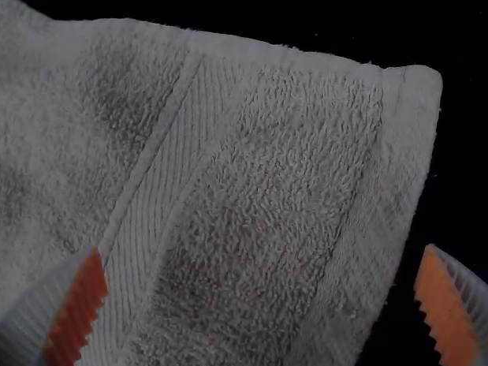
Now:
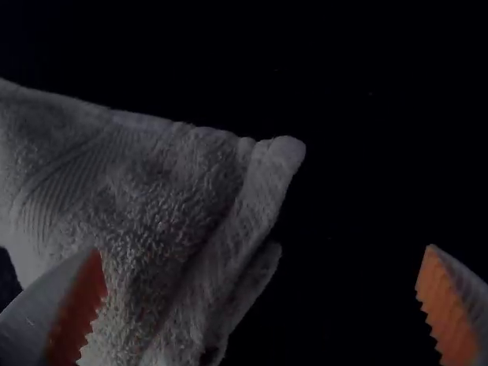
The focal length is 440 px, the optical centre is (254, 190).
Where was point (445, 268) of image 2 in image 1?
on the gripper
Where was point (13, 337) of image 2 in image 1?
on the gripper
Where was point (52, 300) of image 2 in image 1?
on the gripper
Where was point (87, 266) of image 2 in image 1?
on the gripper
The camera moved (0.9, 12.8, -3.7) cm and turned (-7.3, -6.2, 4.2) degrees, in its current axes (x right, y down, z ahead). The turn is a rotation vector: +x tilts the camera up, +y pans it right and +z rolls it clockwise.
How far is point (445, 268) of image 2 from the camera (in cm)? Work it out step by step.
In image 1: it moves with the camera, so can't triangulate
Estimated depth ≈ 10.6 cm
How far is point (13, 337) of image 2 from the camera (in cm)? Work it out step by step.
In image 1: it moves with the camera, so can't triangulate
Estimated depth ≈ 8.1 cm
